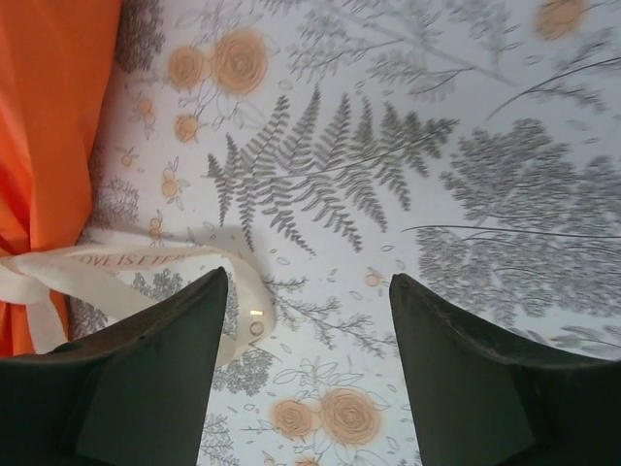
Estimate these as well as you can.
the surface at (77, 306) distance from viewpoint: 320 mm
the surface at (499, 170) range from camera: 199 mm
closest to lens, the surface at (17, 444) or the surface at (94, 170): The surface at (17, 444)
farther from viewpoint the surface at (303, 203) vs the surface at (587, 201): The surface at (303, 203)
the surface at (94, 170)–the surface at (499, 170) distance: 283 mm
